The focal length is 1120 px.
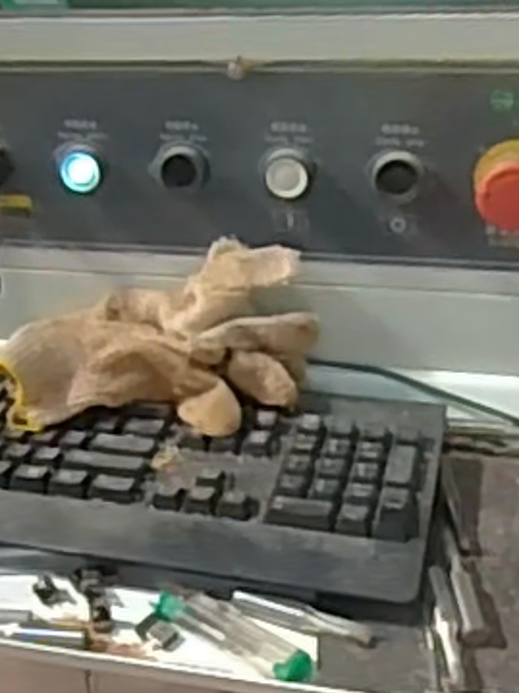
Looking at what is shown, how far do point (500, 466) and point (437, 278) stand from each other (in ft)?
0.385

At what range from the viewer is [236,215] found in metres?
0.693

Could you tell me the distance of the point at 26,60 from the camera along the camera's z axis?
66.9cm

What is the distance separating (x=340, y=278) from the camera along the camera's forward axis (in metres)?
0.696

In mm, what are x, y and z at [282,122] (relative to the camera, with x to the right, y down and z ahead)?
(13, -131, 657)

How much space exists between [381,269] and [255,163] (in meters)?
0.101

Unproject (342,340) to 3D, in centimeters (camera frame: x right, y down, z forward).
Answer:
(5.2, -0.4, 71.8)

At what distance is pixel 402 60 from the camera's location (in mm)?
630

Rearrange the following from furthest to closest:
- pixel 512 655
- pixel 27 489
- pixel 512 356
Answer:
pixel 512 356
pixel 27 489
pixel 512 655

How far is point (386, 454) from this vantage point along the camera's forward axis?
64.1 cm

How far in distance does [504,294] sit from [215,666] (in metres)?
0.286

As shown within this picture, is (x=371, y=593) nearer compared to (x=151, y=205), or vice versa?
(x=371, y=593)

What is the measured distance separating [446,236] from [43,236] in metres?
0.256

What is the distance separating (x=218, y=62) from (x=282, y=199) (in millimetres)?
89

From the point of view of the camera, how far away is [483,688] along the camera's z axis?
0.534m

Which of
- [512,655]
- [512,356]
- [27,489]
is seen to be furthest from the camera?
[512,356]

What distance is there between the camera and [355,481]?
620 mm

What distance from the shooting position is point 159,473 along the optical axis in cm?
63.2

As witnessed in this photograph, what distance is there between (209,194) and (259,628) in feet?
0.881

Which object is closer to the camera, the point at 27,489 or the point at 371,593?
the point at 371,593

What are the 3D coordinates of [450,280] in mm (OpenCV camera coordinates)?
(114, -40, 687)

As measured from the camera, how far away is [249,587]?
1.913ft
